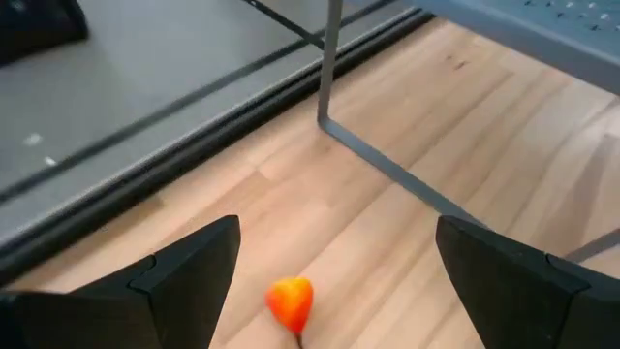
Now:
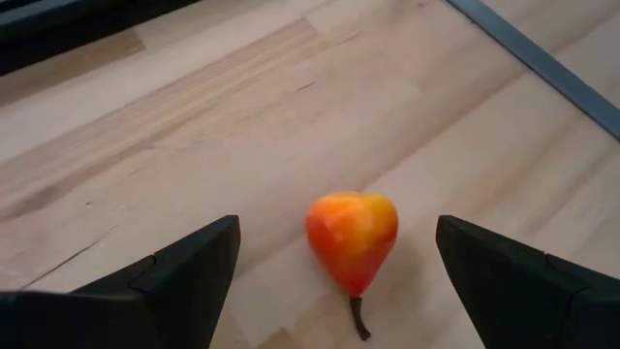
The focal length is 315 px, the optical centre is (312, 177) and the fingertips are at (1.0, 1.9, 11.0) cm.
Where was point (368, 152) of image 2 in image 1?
[300, 251]
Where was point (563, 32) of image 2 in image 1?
[413, 153]
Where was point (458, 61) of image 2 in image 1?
[351, 183]
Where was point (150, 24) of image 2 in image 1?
[166, 190]
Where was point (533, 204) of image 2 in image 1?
[390, 274]
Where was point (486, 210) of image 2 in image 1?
[362, 282]
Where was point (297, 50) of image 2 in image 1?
[255, 192]
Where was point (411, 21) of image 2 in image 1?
[322, 161]
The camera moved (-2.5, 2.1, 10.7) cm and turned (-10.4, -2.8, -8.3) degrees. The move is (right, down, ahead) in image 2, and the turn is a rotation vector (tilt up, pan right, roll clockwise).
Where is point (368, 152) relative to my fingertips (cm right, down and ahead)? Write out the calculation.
In image 1: (300, 251)
Lens distortion: small
With the camera's turn undone = (300, 251) rotated by (10.4, 2.8, 8.3) degrees = (309, 191)
Disparity in x = 309 − 368 = -59 px
Pixels from centre = 309 − 312 = -3 px
Depth = (focal length × move right − pixels from centre × move ahead) / disparity = (315 × (-2.5) − (-3) × 10.7) / (-59) = (-787.5 − (-32.1)) / (-59) = -755.4 / (-59) = 12.8 cm
Right of the camera = (x − centre x) × depth / focal length = (368 − 312) × 12.8 / 315 = 2.3 cm
Down from the camera = (y − centre y) × depth / focal length = (152 − 177) × 12.8 / 315 = -1.0 cm
From the fingertips = (right, down, depth) − fingertips = (2.3, -1.0, 12.8) − (1.0, 1.9, 11.0) = (1.3, -2.9, 1.8) cm
Would the fingertips close on that exact spot? no
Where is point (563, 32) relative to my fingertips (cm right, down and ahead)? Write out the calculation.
In image 1: (413, 153)
Lens distortion: small
With the camera's turn undone = (413, 153) rotated by (10.4, 2.8, 8.3) degrees = (440, 110)
Disparity in x = 440 − 563 = -123 px
Pixels from centre = 440 − 312 = 128 px
Depth = (focal length × move right − pixels from centre × move ahead) / disparity = (315 × (-2.5) − 128 × 10.7) / (-123) = (-787.5 − 1369.6) / (-123) = -2157.1 / (-123) = 17.5 cm
Right of the camera ≈ 14.1 cm
Down from the camera ≈ -8.2 cm
From the fingertips = (right, down, depth) − fingertips = (14.1, -8.2, 17.5) − (1.0, 1.9, 11.0) = (13.1, -10.1, 6.5) cm
Would the fingertips close on that exact spot? no
